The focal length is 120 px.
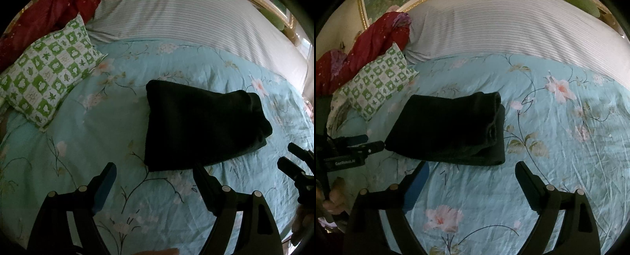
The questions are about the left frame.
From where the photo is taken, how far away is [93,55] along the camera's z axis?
0.31 m

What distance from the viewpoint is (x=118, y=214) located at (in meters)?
0.15

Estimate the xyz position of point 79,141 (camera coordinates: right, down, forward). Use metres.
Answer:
(-0.153, 0.021, 0.210)

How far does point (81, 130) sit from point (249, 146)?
0.34m

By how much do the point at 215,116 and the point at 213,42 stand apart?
0.39 m

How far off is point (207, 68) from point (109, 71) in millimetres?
301

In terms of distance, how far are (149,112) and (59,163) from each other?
8.60 inches

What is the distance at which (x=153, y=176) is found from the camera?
190mm

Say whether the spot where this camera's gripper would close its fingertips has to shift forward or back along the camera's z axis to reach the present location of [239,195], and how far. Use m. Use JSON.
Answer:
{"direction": "back", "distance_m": 0.064}

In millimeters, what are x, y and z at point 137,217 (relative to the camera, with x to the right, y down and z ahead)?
(-29, 137, 154)

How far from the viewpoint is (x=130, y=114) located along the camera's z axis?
24.9 cm

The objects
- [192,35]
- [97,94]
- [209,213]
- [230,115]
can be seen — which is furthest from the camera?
[192,35]

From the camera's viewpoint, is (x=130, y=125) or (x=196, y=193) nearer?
(x=196, y=193)

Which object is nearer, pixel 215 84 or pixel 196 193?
pixel 196 193

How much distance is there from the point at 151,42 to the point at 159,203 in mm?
519

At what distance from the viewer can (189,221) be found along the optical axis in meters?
0.15

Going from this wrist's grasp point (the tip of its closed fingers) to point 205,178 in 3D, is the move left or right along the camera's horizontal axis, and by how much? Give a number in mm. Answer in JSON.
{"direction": "right", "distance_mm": 42}

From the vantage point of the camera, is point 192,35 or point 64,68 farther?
point 192,35

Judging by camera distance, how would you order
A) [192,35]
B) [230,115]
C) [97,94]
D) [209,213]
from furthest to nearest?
[192,35], [97,94], [230,115], [209,213]

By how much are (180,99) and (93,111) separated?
0.19 meters

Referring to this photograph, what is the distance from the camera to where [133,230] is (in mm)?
142

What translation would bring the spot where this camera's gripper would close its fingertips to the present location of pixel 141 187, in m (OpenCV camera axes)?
(-0.022, 0.057, 0.050)

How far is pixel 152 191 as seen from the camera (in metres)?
0.18

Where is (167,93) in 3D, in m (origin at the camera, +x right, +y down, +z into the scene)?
(0.022, -0.071, 0.227)

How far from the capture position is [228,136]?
0.621 feet

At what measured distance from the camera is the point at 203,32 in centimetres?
33.0

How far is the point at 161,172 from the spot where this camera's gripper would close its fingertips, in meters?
0.07
